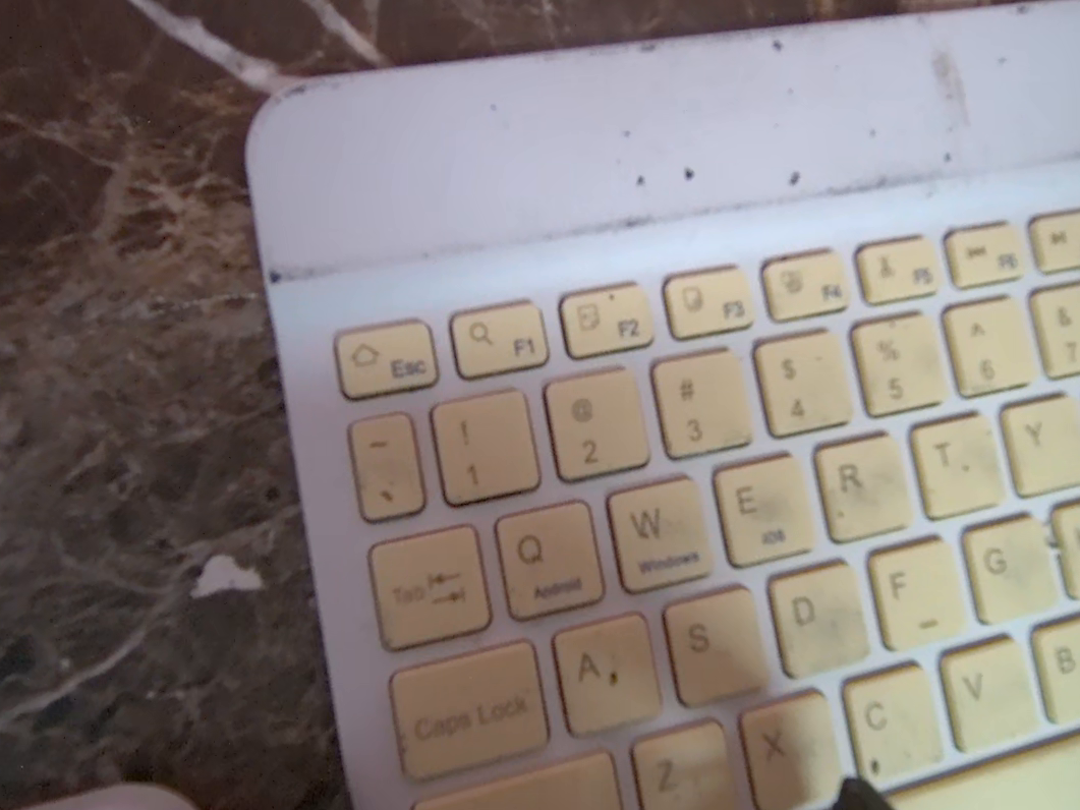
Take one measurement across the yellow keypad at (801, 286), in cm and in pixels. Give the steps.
Actual size ≈ 1.4 cm
Edges: (766, 293), (846, 278)
Size in pixels = √((846 - 766)² + (293 - 278)²) = 81 px
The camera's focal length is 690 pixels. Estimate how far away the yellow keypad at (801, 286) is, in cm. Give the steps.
Distance = focal length · actual size / size in pixels = 690 · 1.4 / 81 = 11.9 cm
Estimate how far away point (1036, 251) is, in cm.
11.8
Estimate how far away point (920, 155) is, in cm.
11.7
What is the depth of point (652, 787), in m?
0.098
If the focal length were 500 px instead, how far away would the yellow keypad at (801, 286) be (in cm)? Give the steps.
Distance = focal length · actual size / size in pixels = 500 · 1.4 / 81 = 8.6 cm
